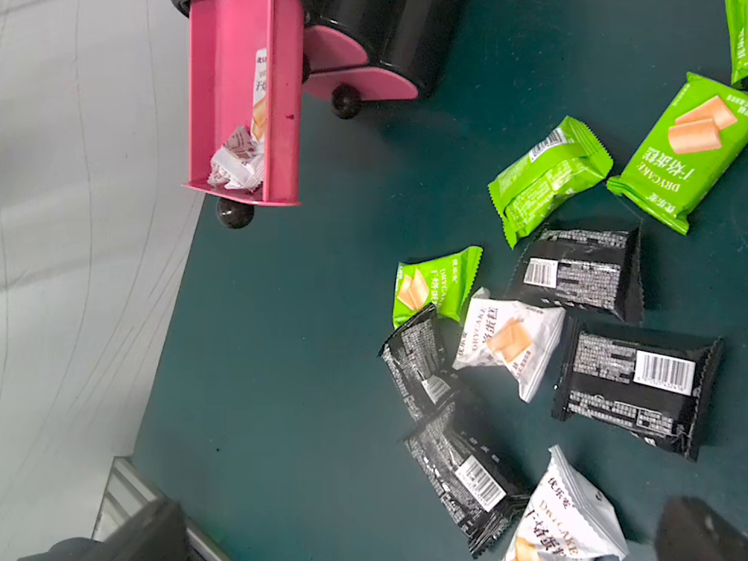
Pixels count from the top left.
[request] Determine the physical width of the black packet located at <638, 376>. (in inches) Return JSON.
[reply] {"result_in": 2.0}
